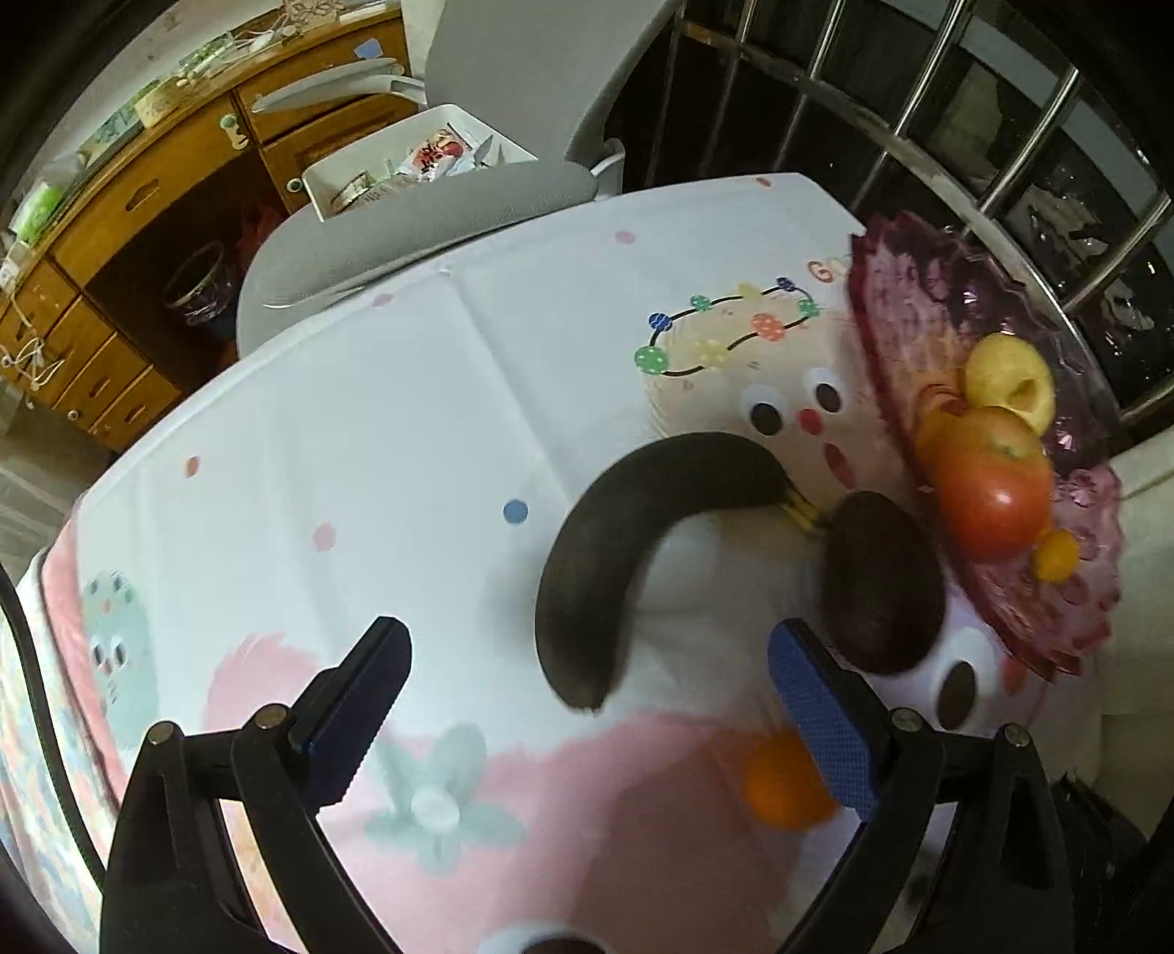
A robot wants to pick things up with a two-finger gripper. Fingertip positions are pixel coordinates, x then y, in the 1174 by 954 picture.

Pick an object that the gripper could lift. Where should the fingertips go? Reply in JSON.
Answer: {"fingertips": [[609, 446], [684, 555]]}

